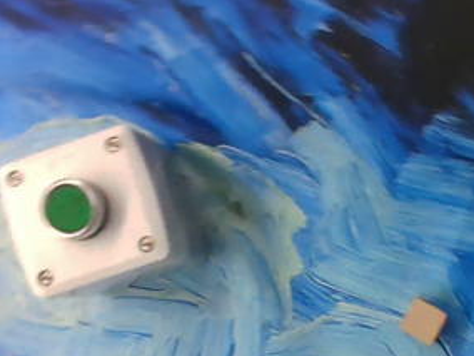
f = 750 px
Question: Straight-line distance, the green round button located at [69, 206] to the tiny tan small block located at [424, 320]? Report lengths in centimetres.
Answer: 18.4 cm

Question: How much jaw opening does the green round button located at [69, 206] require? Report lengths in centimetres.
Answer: 2.1 cm

